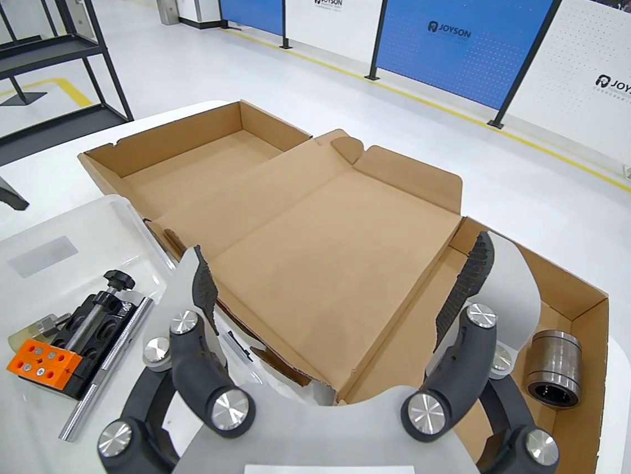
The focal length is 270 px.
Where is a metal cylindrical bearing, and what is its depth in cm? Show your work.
Location: (555, 369)
Edge pixels: (551, 406), (553, 329)
Apparent size = sqrt((553 - 551)^2 + (406 - 329)^2) = 77 px
Real size ≈ 8.2 cm
Distance from the camera = focal length * real size / apparent size = 270 * 8.2 / 77 = 28.8 cm
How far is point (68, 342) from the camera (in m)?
0.260
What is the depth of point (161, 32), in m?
3.493
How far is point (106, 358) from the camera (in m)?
0.276
